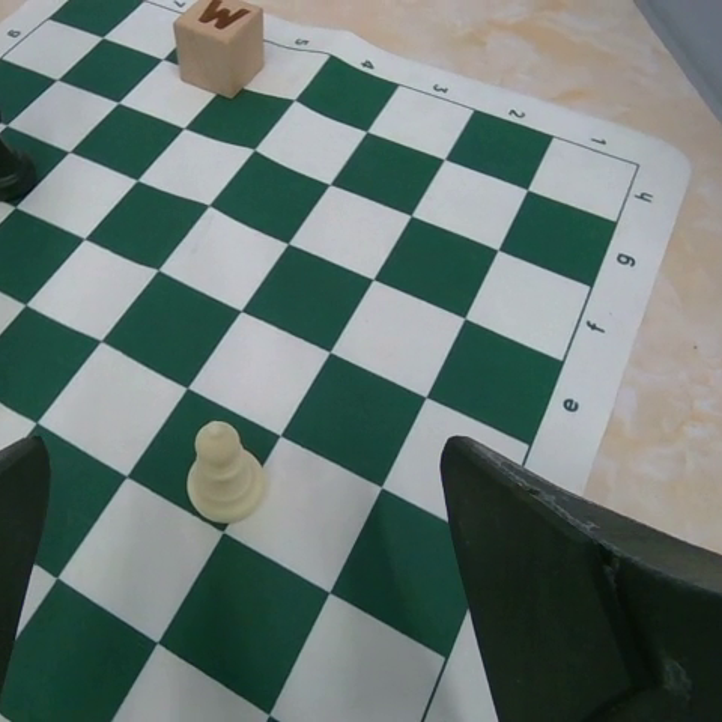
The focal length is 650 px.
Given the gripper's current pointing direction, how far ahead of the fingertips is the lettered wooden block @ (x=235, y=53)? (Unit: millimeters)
211 mm
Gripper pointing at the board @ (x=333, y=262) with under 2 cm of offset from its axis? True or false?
False
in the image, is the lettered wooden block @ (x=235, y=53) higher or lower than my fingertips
Higher
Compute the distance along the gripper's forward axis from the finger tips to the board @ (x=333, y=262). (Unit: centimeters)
11.4 cm
